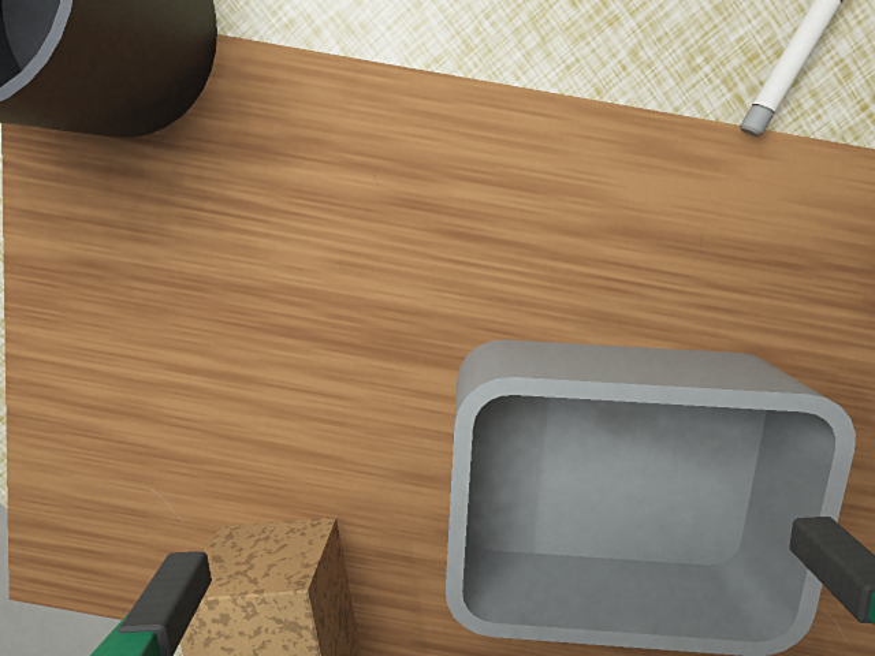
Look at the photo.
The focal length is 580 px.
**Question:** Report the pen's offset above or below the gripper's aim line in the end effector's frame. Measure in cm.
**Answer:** 10 cm up.

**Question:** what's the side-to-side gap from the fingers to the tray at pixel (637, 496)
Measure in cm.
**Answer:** 8 cm to the right.

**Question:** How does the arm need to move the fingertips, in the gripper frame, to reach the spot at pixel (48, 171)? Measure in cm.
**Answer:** 17 cm to the left, 7 cm up, 16 cm forward.

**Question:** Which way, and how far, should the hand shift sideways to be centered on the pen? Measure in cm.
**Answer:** 12 cm to the right.

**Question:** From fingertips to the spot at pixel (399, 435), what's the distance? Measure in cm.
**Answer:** ~16 cm.

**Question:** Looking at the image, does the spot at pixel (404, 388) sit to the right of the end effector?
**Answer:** No.

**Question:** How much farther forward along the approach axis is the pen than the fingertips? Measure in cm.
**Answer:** ~13 cm.

